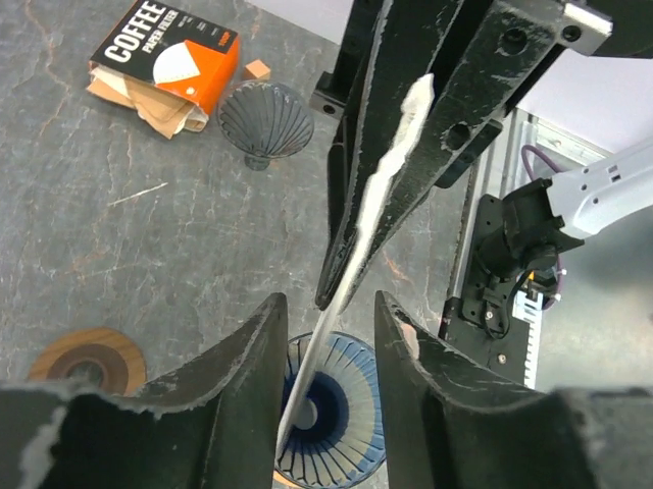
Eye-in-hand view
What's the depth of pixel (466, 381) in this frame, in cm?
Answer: 7.5 cm
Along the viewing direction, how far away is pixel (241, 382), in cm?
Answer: 7.7 cm
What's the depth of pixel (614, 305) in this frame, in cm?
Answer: 62.3 cm
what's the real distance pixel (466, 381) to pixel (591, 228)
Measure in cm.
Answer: 44.0 cm
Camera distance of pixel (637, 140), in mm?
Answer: 716 mm
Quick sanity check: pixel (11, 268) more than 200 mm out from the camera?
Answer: yes
